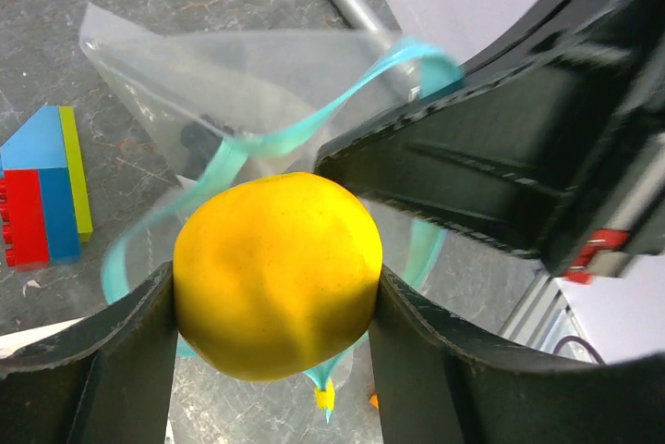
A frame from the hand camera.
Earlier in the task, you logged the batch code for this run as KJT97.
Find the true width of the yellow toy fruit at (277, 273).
0.062 m
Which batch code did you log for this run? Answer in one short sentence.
The batch code I logged was KJT97.
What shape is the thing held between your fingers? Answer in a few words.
Rounded, like a slightly squashed ball
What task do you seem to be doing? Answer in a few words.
Putting a yellow item in a bag
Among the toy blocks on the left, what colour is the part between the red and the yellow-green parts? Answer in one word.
Blue
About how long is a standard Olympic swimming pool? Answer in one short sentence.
An Olympic swimming pool is 50 metres long.
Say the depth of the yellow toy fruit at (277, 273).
0.112 m
